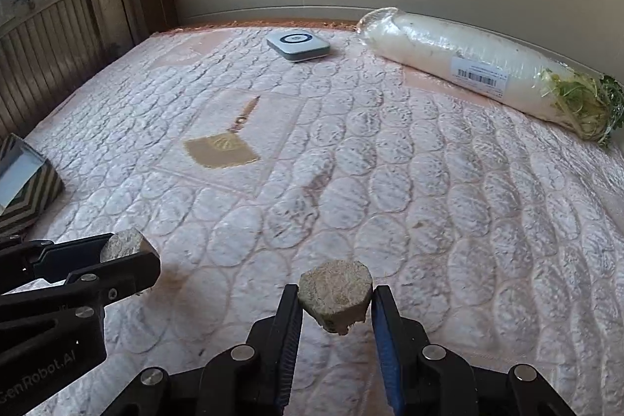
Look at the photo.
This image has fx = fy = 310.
How far from the camera would you say the crumbly beige hexagonal chunk at pixel (335, 291) is?
Answer:
4.4 inches
open gripper how much for the crumbly beige hexagonal chunk at pixel (335, 291)?
Answer:
1.1 inches
